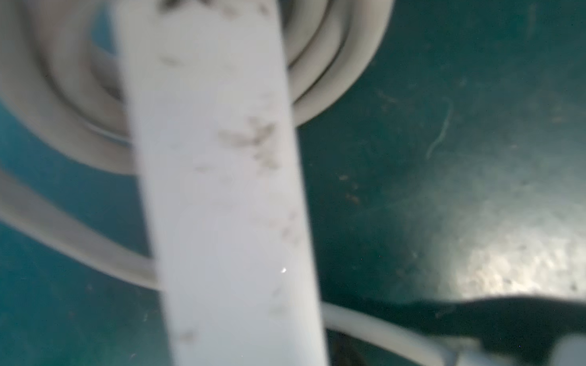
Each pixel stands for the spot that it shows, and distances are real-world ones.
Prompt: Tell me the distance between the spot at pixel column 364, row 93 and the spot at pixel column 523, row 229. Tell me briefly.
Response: Roughly 56 millimetres.

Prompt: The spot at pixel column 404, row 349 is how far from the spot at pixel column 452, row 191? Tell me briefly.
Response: About 49 millimetres, straight-line.

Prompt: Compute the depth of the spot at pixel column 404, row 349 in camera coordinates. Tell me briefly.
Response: Looks like 89 millimetres.

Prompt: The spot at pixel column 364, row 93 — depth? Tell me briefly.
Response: Roughly 84 millimetres.

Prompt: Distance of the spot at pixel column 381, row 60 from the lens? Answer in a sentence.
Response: The depth is 81 millimetres.

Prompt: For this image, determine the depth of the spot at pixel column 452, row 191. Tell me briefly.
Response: 81 millimetres, roughly.

